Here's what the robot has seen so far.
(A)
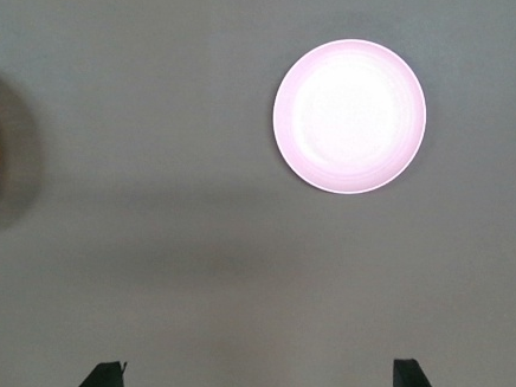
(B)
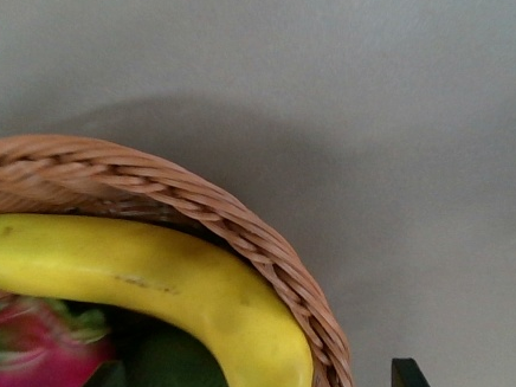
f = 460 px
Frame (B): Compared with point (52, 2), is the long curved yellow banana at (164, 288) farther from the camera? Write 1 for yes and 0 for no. 0
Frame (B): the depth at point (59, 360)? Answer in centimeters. 18.5 centimetres
